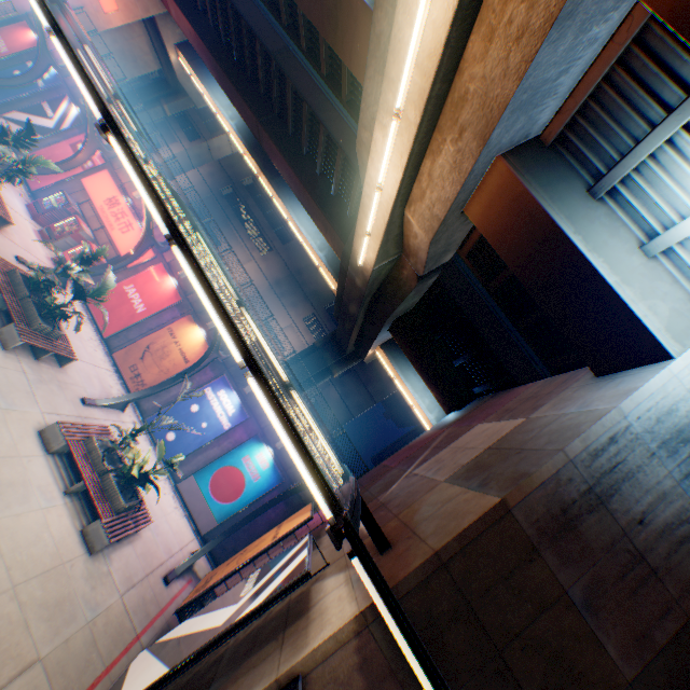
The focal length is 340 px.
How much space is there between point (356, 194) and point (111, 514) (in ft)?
57.0

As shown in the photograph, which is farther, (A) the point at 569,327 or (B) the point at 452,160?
(A) the point at 569,327

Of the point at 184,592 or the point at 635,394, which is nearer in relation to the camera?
the point at 635,394

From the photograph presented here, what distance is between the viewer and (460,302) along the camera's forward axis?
15734 millimetres

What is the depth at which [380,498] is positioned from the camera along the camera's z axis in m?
11.1

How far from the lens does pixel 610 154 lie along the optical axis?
7.57m

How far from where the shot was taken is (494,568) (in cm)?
576

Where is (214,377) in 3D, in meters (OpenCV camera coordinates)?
(-6.85, 1.72, 18.03)

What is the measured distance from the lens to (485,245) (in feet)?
41.2

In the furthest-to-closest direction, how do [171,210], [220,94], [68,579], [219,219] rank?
[219,219] > [220,94] > [68,579] > [171,210]

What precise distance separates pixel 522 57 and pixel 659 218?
15.3ft

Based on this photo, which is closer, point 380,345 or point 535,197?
point 535,197

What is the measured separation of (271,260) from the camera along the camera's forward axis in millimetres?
42969

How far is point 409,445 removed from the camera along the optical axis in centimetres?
1709

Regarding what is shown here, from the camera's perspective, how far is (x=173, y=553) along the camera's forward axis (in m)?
13.3

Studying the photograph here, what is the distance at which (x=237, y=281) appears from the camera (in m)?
41.8

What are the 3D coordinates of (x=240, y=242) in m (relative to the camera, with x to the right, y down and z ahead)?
(-13.06, -12.93, 43.31)

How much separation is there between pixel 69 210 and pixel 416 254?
19.4 m

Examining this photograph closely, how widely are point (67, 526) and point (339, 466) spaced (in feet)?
26.1

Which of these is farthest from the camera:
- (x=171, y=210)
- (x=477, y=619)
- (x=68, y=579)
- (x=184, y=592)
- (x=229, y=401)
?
(x=229, y=401)

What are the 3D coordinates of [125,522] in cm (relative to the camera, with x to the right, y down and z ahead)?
(-674, 545, 1060)

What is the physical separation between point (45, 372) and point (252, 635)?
1120 centimetres

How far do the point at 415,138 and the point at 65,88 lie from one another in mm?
26929
